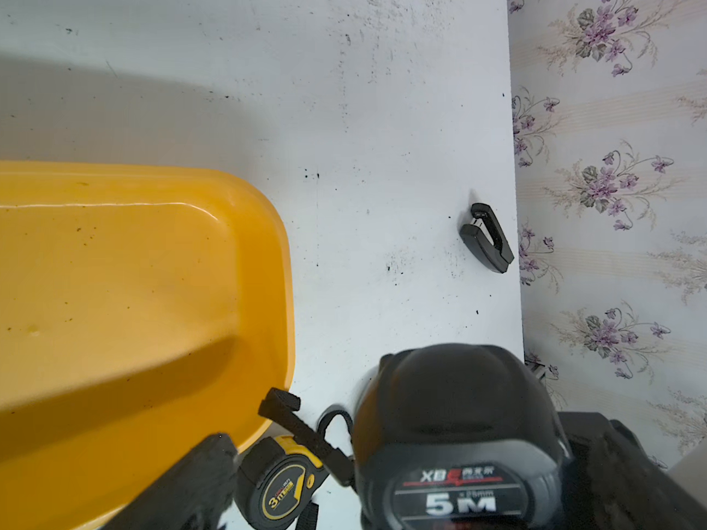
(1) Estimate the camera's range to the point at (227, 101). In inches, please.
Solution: Approx. 11.1 inches
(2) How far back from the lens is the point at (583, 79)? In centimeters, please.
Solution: Approx. 49.3 centimeters
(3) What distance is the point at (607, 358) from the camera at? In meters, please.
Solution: Approx. 0.568 meters
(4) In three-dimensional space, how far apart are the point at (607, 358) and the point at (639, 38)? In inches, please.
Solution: Approx. 18.2 inches
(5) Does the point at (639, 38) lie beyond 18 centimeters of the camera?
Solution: Yes
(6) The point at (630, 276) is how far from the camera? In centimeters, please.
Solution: Approx. 50.9 centimeters
